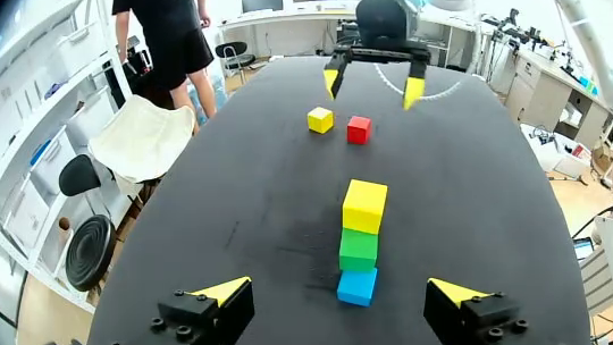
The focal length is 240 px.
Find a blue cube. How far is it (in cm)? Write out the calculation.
Location: (355, 288)
Endpoints: (340, 280), (374, 288)
Apparent span = √((374 − 340)² + (288 − 280)²) = 35 px
Actual span ≈ 3.0 cm
Distance from the camera = focal length × actual span ÷ apparent span = 240 × 3.0 ÷ 35 = 20.6 cm
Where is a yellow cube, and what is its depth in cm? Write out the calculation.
Location: (363, 205)
Endpoints: (358, 229), (368, 183)
Apparent span = √((368 − 358)² + (229 − 183)²) = 47 px
Actual span ≈ 3.9 cm
Distance from the camera = focal length × actual span ÷ apparent span = 240 × 3.9 ÷ 47 = 19.9 cm
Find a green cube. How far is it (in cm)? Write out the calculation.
Location: (358, 246)
Endpoints: (339, 249), (377, 252)
Apparent span = √((377 − 339)² + (252 − 249)²) = 38 px
Actual span ≈ 3.1 cm
Distance from the camera = focal length × actual span ÷ apparent span = 240 × 3.1 ÷ 38 = 19.6 cm
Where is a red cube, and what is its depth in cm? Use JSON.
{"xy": [361, 126], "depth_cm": 35.1}
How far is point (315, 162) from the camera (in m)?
0.34
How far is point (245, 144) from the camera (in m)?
0.38
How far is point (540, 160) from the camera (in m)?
1.39
